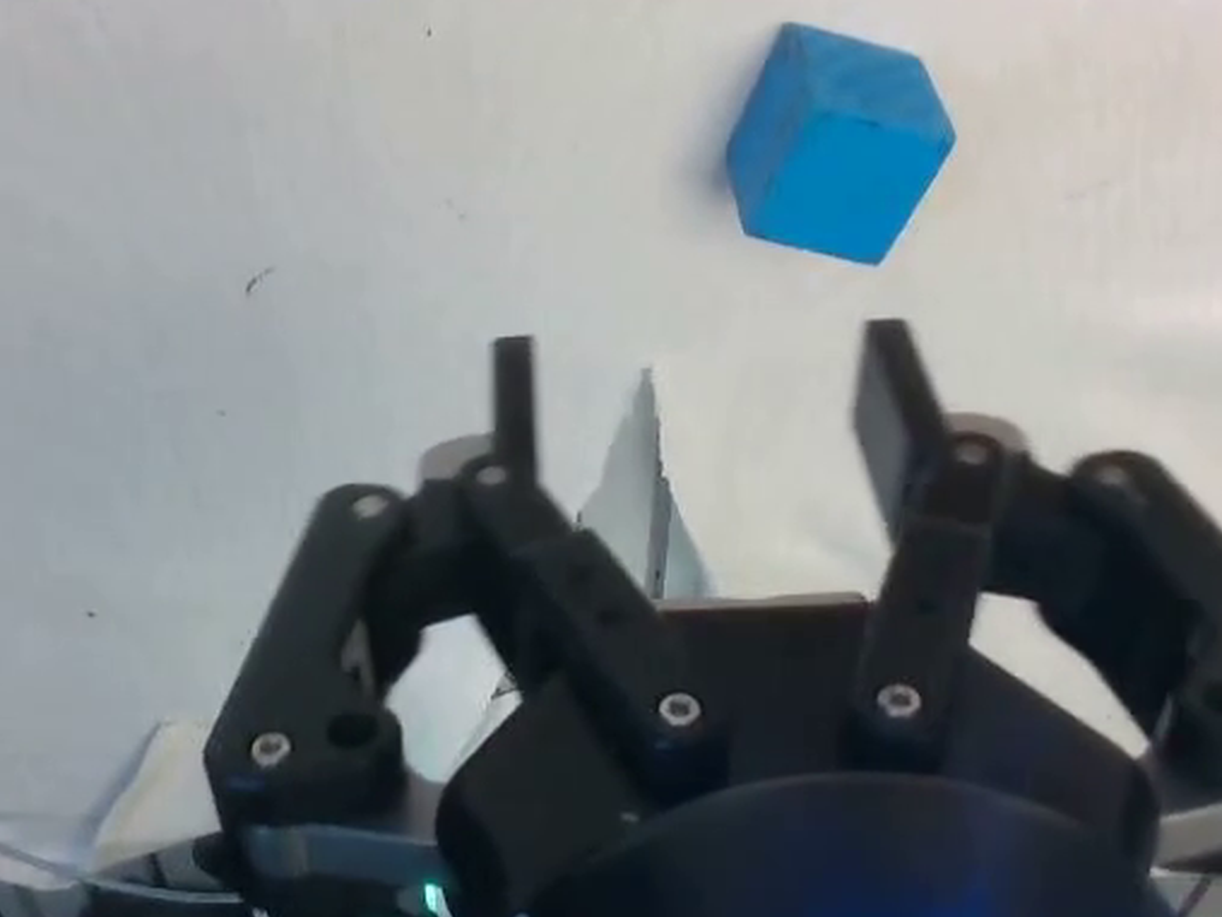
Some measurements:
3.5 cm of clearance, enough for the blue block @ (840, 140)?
no

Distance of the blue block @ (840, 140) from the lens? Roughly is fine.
45 cm

